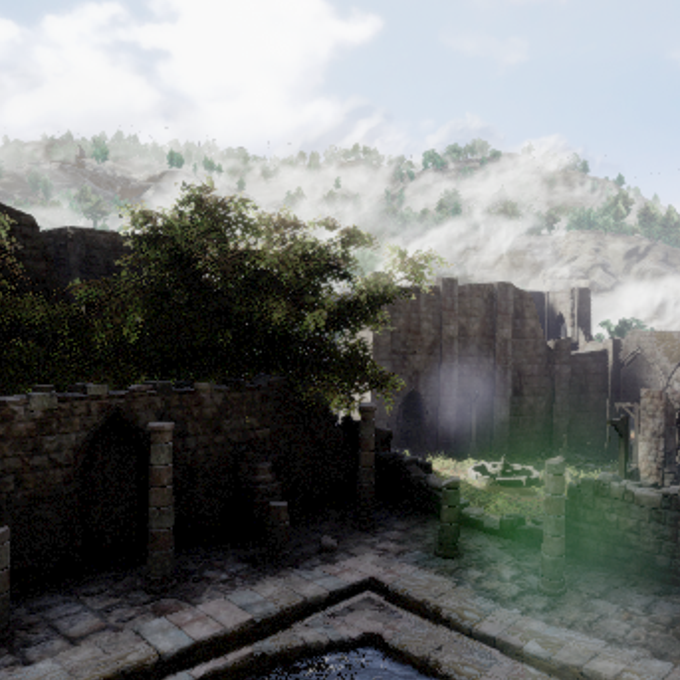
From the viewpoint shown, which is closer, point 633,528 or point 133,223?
point 633,528

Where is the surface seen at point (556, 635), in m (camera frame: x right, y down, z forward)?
(4.57, 6.16, 12.98)

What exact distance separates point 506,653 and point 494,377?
3304cm

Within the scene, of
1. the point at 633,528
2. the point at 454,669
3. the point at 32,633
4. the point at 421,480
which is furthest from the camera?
the point at 421,480

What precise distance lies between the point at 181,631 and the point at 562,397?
38300mm

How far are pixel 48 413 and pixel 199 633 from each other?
6.95 meters

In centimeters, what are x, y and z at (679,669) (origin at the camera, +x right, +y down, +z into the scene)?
(645, 623, 1151)

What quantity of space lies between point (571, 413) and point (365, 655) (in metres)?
37.3

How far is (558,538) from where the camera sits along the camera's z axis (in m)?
15.4

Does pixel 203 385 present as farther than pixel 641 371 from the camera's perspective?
No

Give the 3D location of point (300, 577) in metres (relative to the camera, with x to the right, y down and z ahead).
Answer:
(-0.85, 5.79, 15.89)

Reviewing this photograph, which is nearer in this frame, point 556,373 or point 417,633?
point 417,633

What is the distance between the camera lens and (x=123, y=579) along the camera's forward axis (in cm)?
1687

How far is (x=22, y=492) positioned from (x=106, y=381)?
21.9ft

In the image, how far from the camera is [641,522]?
16.3 meters

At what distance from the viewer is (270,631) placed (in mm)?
14094

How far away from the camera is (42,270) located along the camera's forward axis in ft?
95.7

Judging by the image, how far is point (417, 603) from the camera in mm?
14756

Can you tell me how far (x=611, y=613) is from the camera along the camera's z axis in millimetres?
14451

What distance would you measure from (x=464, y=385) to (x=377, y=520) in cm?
2438

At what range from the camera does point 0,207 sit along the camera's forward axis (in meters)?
28.3

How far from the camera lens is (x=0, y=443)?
16169 mm

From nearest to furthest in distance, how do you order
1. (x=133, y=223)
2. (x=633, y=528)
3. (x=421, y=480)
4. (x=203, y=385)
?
(x=633, y=528)
(x=203, y=385)
(x=133, y=223)
(x=421, y=480)
